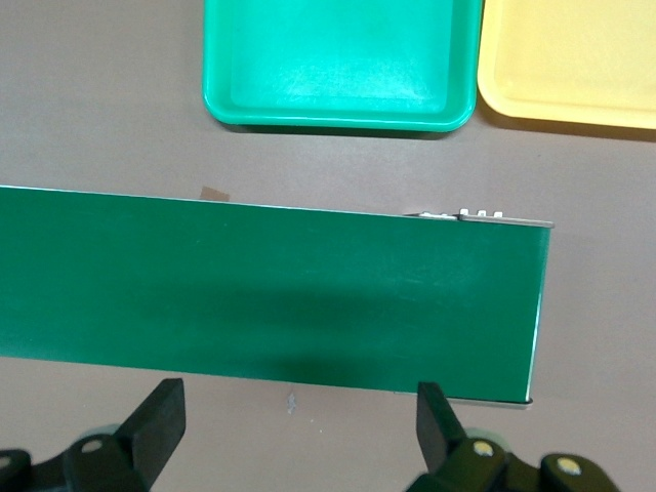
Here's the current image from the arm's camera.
what is distance of pixel [619, 359] to the camera
Answer:
39.7 centimeters
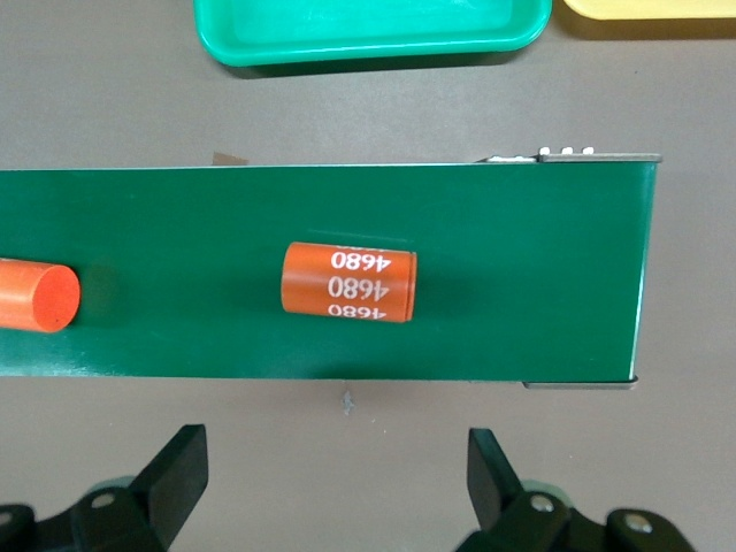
what is distance of pixel [360, 475] to the camera
Answer:
41.1 centimeters
